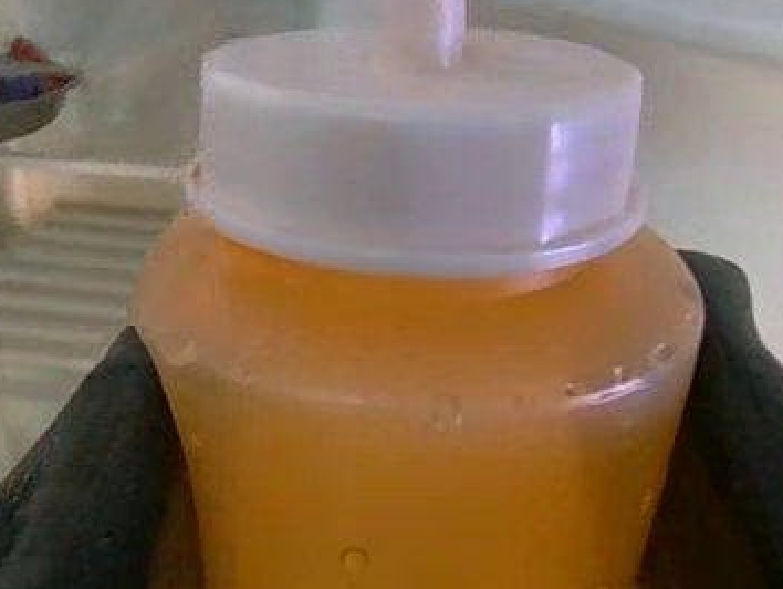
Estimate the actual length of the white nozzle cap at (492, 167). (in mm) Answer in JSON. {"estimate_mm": 32}
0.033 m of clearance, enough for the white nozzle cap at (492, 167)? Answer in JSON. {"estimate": true}
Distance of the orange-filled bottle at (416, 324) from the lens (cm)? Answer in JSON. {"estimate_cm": 6.2}
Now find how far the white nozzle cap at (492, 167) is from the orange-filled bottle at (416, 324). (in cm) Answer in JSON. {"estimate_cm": 1.2}
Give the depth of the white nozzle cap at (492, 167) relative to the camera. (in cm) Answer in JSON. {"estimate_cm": 5.8}
